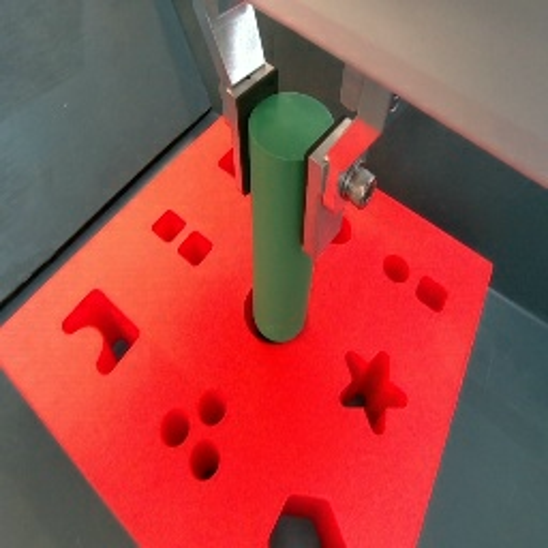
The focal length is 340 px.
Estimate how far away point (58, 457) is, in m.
0.205
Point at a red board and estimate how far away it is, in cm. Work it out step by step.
Pixel: (144, 358)
Endpoints: (54, 278), (442, 449)
Size in the image = sqrt((442 - 54)**2 + (449 - 278)**2) = 424 px
Physical size ~ 23.4 cm
Distance from the camera = focal length * physical size / size in the image = 340 * 23.4 / 424 = 18.8 cm
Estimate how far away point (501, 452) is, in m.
0.221
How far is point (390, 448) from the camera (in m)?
0.170
